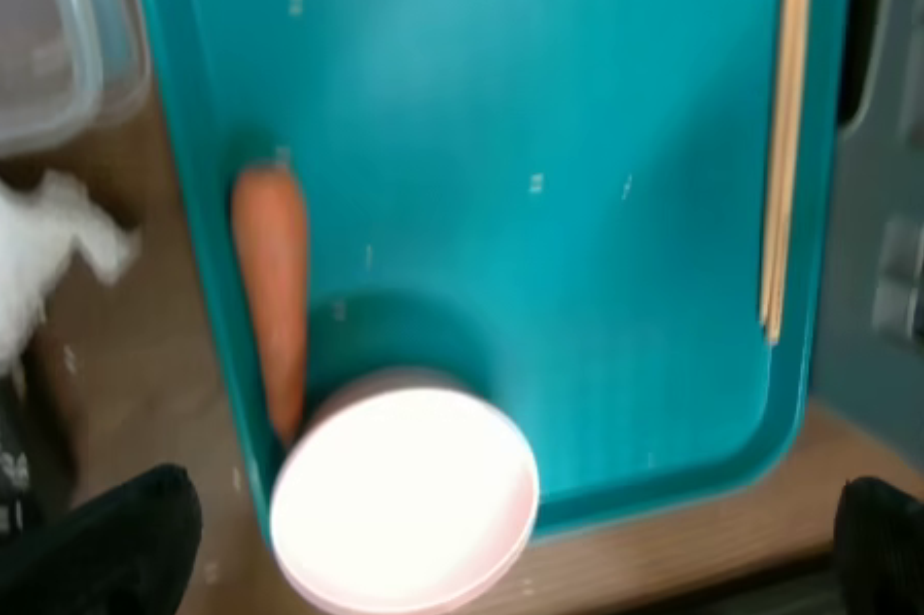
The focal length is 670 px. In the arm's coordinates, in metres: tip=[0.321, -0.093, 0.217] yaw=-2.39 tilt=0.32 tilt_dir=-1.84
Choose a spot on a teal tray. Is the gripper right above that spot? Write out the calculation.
Teal tray: at (490, 54)
Spot straight below the gripper: (383, 200)
Error right in the picture ~ 0.049 m
Error up in the picture ~ 0.064 m
Picture right, in the arm's axes = (cos(yaw), sin(yaw)) = (cos(-2.39), sin(-2.39)) = (-0.731, -0.683)
Picture up, in the arm's axes = (-sin(yaw), cos(yaw)) = (0.683, -0.731)
Move = error right * picture right + error up * picture up = 0.049 * (-0.731, -0.683) + 0.064 * (0.683, -0.731) = (0.008, -0.080) m
Goal = tip + move = (0.321, -0.093) + (0.008, -0.080) = (0.329, -0.173) m
Distance to move = sqrt(0.008**2 + (-0.080)**2) = 0.080 m
Lined up (within 0.02 m)? 0.080 >= 0.02, so no
